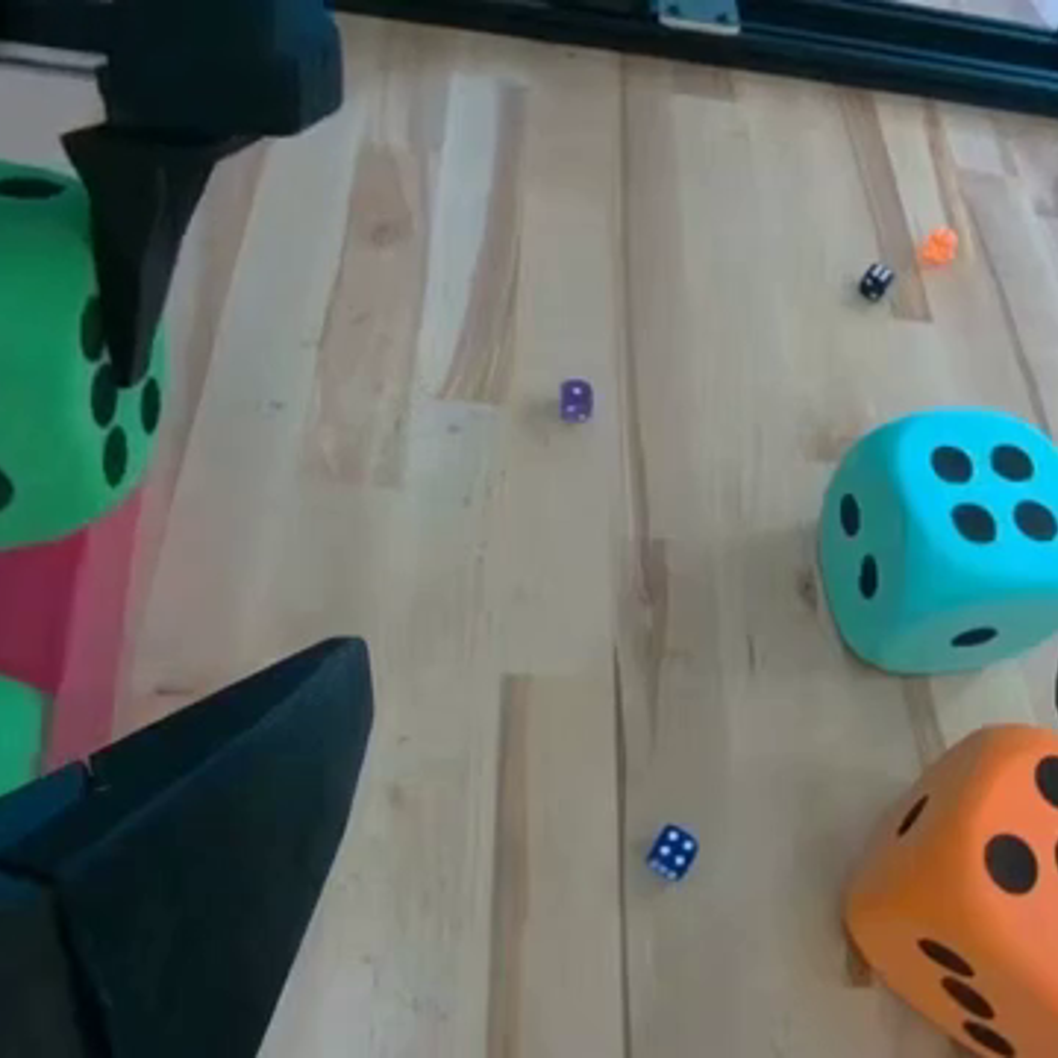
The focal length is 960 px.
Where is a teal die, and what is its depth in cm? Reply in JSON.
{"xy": [956, 509], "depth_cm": 34.3}
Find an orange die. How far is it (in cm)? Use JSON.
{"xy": [1000, 927], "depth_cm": 26.7}
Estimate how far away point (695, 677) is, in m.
0.38
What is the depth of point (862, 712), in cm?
38.2
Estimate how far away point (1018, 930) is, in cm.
26.7
